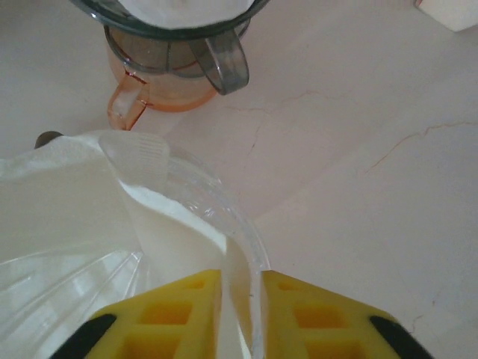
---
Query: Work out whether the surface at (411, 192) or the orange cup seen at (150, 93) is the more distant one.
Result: The surface at (411, 192).
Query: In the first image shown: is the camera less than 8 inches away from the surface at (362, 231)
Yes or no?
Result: No.
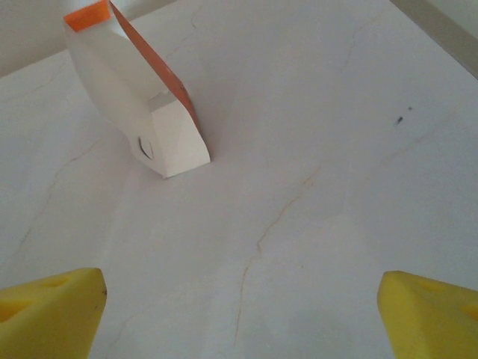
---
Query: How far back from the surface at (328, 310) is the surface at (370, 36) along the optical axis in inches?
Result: 4.6 inches.
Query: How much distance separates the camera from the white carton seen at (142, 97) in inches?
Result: 14.5 inches.
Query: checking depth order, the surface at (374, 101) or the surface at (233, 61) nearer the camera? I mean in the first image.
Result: The surface at (233, 61).
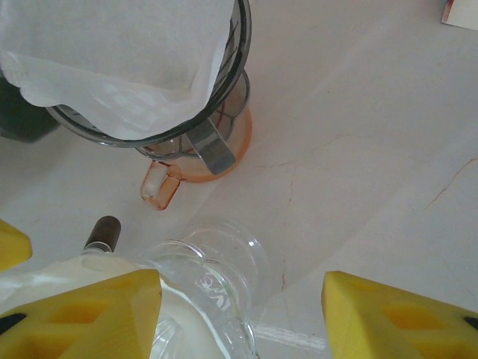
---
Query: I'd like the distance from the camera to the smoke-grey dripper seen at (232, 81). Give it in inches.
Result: 5.0 inches.
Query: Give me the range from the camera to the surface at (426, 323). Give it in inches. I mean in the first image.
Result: 13.1 inches.
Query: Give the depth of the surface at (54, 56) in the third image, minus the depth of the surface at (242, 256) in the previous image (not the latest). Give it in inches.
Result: -5.5 inches.
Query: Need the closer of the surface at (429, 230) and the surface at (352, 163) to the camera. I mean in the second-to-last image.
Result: The surface at (429, 230).
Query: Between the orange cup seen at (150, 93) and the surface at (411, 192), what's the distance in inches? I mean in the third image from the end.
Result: 11.2 inches.
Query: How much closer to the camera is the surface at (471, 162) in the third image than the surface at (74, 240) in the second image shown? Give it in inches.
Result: 1.8 inches.
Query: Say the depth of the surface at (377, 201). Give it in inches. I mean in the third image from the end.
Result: 12.2 inches.
